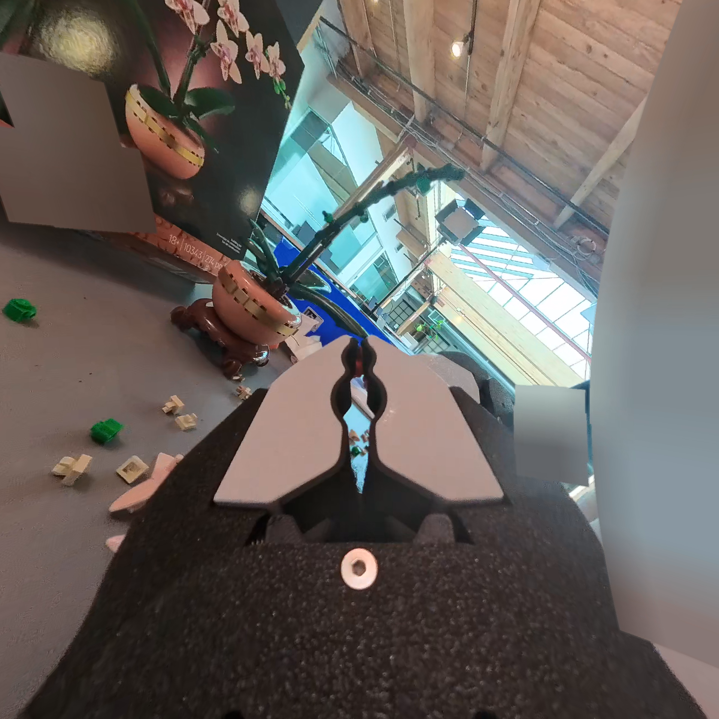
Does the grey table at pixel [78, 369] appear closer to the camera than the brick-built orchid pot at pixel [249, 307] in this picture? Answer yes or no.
yes
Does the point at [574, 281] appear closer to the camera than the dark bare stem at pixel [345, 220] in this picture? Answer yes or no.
no
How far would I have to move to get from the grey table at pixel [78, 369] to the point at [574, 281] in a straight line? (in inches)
186.0 in
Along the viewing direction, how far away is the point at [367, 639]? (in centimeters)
4.2 cm
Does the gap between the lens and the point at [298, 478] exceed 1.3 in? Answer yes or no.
yes
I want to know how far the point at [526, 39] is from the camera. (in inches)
103.9 in
